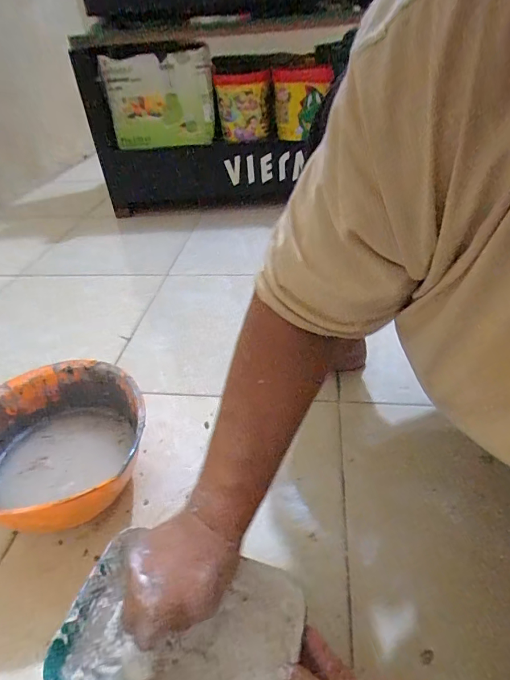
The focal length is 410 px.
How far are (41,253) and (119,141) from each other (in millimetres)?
450

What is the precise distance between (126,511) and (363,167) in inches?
19.14

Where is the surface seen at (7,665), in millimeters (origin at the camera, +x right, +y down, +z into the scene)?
(-243, 319, 398)

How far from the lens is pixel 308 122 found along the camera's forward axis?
1.211m

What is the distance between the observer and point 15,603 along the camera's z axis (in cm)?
44.2

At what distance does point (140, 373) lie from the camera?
71.3 cm

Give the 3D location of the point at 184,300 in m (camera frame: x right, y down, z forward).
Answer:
(-0.161, -0.089, 0.928)

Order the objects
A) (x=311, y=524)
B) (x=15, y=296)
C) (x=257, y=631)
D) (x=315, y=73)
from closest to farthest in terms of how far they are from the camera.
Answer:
(x=257, y=631) < (x=311, y=524) < (x=15, y=296) < (x=315, y=73)

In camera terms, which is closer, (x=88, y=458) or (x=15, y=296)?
(x=88, y=458)

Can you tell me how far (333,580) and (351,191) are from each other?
1.330 ft

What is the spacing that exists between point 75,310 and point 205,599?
75.3 cm

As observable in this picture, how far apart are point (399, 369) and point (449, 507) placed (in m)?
0.231

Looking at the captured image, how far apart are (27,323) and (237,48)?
103.5cm

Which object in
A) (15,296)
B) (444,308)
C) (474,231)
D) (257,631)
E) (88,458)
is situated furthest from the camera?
(15,296)

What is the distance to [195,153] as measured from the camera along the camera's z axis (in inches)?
48.80

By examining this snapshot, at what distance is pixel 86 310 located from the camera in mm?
917

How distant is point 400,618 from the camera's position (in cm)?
40.8

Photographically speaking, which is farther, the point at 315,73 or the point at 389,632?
the point at 315,73

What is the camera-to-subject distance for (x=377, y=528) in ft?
1.583

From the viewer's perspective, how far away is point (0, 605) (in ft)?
1.451

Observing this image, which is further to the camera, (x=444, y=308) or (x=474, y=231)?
(x=444, y=308)

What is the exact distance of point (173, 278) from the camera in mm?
1007

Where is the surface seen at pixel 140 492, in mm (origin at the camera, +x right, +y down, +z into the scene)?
(-151, 201, 535)
